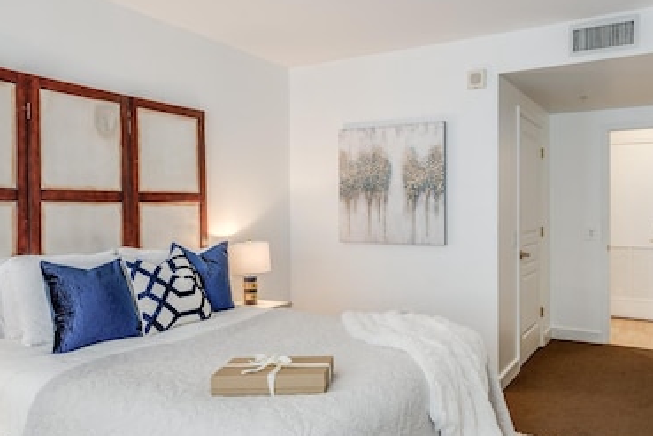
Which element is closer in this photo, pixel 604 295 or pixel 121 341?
pixel 121 341

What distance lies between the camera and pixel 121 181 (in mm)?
3341

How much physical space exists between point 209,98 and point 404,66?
1.48 meters

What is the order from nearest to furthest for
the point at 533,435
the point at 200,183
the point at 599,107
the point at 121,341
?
the point at 121,341 → the point at 533,435 → the point at 200,183 → the point at 599,107

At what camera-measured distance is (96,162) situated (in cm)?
321

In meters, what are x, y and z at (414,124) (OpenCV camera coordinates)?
(0.67, -0.70, 4.14)

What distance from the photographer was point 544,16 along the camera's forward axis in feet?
11.4

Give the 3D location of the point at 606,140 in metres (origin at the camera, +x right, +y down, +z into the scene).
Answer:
(2.69, -0.74, 5.19)

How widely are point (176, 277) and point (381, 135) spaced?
207cm

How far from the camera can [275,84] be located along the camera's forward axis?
4647mm

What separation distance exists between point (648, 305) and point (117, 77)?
5.98 m

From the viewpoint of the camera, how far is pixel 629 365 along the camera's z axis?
4.42m

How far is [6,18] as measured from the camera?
2.88 metres

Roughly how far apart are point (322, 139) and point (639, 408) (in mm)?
3038

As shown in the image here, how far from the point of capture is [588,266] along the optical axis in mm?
5304

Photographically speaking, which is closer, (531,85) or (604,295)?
(531,85)

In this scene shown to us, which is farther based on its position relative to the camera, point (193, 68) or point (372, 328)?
point (193, 68)

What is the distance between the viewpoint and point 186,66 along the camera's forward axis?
3858mm

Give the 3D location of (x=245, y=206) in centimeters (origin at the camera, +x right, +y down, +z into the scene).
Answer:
(-63, -8, 430)

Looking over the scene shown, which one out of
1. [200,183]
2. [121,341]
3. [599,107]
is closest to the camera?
[121,341]

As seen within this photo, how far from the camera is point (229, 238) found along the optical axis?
4.14m

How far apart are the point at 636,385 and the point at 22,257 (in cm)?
407

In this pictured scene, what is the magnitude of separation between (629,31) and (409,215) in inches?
73.5
